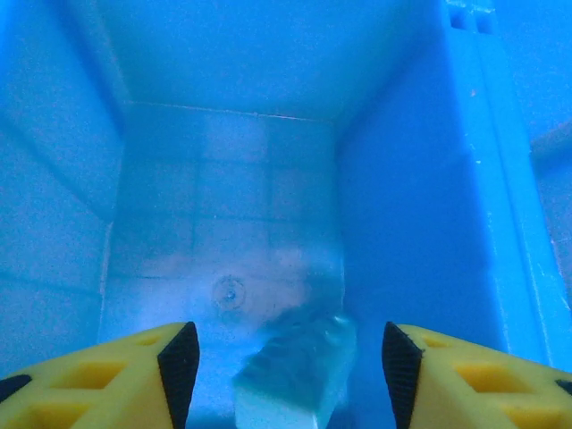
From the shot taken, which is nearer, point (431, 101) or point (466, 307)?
point (466, 307)

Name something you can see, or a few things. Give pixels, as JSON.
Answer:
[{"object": "blurred light blue lego", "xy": [295, 371]}]

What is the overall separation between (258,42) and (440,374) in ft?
0.51

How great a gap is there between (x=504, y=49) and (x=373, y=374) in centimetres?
13.6

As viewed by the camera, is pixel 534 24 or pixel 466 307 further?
pixel 534 24

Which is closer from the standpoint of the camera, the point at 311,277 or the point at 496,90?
the point at 496,90

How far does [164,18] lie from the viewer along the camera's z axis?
0.501ft

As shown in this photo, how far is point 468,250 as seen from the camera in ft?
0.33

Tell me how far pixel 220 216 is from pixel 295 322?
2.73 inches

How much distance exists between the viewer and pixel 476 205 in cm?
10.0

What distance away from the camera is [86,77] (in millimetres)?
148

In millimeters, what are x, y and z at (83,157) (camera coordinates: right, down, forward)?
(-87, -24, 149)

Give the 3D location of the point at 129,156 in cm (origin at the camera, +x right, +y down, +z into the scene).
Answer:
(-8.7, -3.2, 19.2)

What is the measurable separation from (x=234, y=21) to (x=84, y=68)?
67 millimetres

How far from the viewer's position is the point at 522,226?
0.325 ft

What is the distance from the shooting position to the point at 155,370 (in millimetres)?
68

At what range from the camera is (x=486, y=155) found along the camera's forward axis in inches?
4.12

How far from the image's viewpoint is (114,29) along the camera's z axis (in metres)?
0.16
